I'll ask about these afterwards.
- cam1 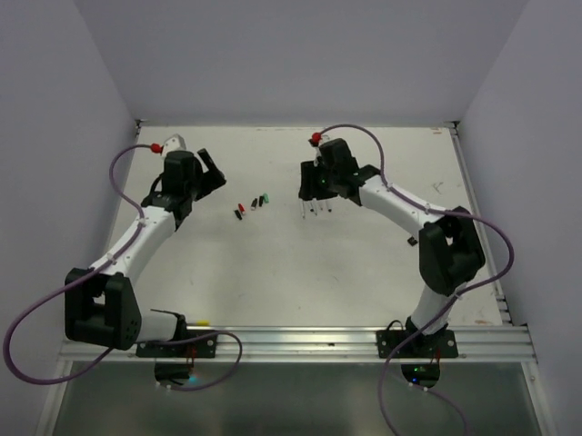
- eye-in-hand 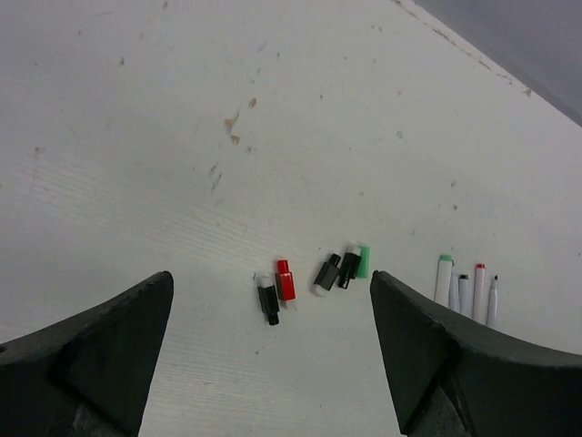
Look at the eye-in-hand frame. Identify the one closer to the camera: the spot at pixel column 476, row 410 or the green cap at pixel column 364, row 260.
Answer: The spot at pixel column 476, row 410
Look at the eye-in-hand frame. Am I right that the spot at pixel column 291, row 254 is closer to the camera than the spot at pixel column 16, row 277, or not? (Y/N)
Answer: N
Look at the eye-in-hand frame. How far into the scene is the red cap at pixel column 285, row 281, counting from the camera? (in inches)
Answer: 11.9 inches
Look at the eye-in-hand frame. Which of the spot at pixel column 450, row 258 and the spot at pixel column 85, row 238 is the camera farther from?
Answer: The spot at pixel column 450, row 258
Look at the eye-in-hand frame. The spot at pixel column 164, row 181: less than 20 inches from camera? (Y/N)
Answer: Y
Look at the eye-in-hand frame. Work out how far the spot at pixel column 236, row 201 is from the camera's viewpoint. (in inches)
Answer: 11.9 inches
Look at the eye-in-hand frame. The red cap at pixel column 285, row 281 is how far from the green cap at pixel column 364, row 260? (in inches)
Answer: 3.3 inches
